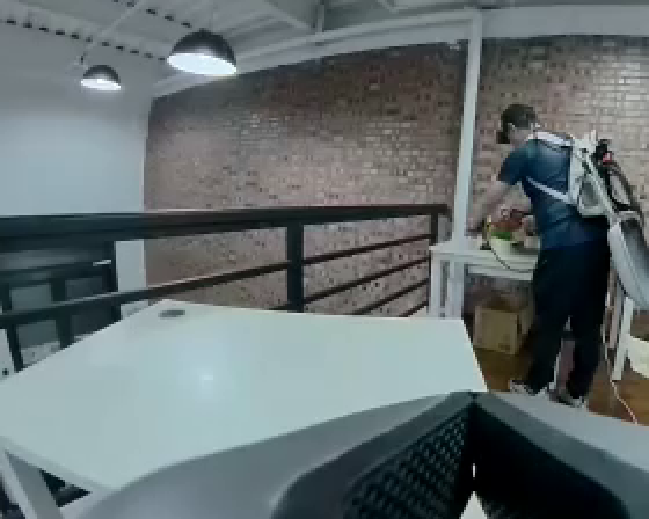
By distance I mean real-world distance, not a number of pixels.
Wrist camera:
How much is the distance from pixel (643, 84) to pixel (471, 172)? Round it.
153 cm
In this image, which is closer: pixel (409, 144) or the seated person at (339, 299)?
not found
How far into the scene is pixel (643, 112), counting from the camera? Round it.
163 cm
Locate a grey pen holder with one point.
can't see any grey pen holder
